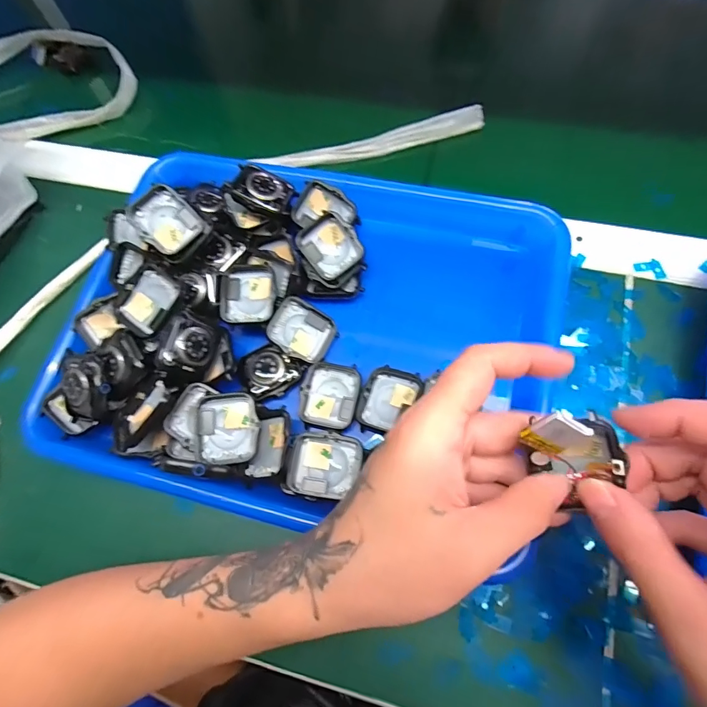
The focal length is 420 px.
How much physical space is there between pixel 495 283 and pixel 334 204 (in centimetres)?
13.5

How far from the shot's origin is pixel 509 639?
9.51 inches

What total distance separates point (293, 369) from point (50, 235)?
0.881 feet

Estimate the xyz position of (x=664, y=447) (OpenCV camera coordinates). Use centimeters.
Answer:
(13.4, 4.0, 17.9)

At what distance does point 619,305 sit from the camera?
29.8cm

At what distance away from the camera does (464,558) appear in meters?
0.157

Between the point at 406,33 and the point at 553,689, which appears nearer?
the point at 553,689

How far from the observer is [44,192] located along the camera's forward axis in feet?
1.173

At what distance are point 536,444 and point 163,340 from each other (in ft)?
0.721

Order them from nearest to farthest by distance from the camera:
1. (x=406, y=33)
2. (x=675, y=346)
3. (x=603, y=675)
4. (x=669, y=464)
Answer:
(x=669, y=464) → (x=603, y=675) → (x=675, y=346) → (x=406, y=33)

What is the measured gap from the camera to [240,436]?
0.863 feet

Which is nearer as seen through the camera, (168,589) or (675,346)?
(168,589)

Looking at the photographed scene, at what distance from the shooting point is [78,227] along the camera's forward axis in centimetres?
38.3

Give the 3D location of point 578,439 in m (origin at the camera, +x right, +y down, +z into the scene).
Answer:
(0.100, 0.038, 0.185)

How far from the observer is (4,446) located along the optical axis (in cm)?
30.5

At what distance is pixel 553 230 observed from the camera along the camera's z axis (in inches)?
11.39

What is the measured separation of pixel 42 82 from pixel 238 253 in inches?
15.89

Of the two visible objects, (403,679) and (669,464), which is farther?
(403,679)

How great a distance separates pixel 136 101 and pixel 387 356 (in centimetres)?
36.1

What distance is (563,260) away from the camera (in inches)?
11.21

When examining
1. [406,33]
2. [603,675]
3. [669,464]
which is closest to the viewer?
[669,464]

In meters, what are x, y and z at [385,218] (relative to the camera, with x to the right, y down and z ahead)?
(0.025, -0.103, 0.319)

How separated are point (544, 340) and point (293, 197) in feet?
0.682
